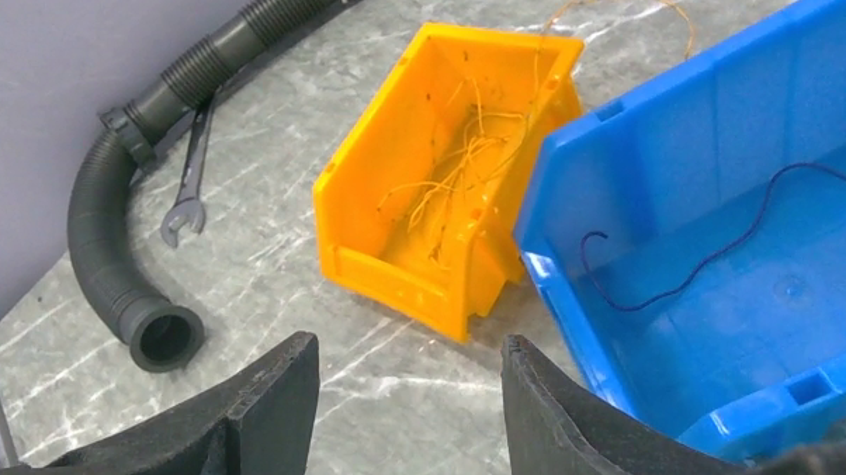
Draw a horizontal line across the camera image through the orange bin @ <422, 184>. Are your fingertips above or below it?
Below.
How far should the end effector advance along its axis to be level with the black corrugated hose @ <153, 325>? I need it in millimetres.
Approx. 176 mm.
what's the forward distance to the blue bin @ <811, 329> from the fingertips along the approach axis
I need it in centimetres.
Approx. 8.8 cm.
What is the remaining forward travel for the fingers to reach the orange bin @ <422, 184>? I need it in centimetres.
Approx. 25.2 cm.
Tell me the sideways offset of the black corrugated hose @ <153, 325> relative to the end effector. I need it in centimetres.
Left 20.0 cm.
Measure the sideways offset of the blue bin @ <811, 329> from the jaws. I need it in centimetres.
Right 19.2 cm.
